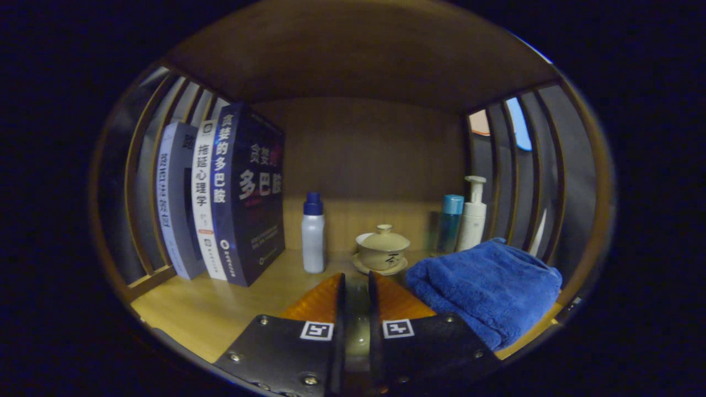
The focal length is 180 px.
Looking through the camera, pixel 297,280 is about 22.2 centimeters away.
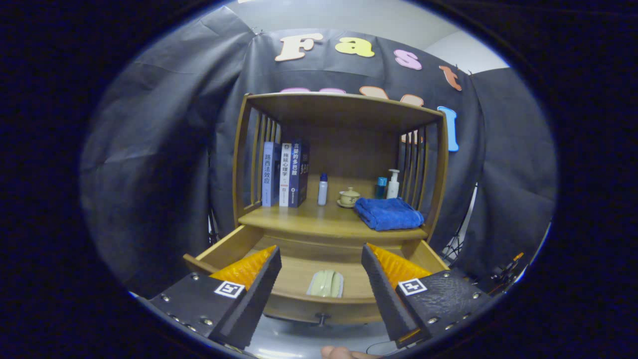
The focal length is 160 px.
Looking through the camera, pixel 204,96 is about 45.4 centimeters away.
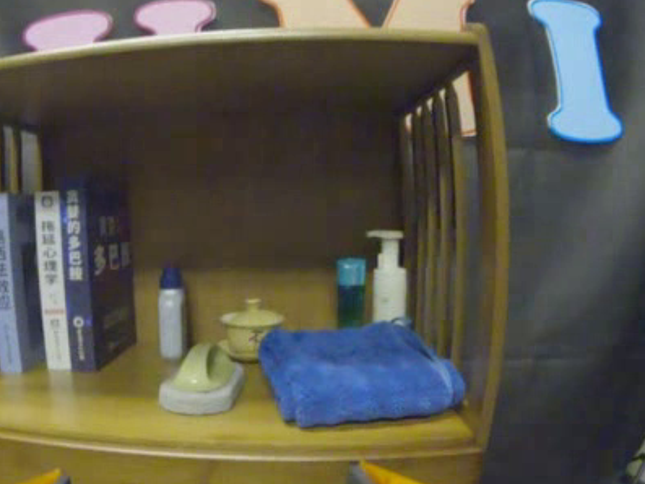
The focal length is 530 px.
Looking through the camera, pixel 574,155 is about 83.1 centimeters away.
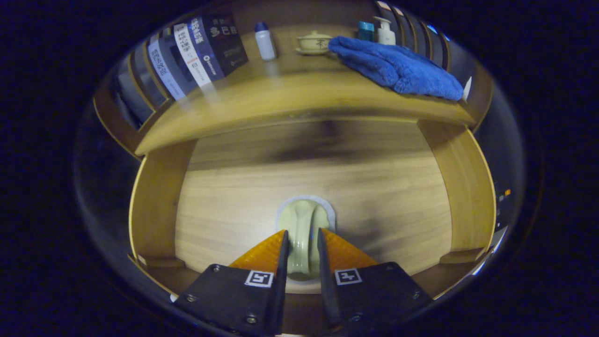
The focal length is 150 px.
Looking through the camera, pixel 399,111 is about 11.2 centimeters away.
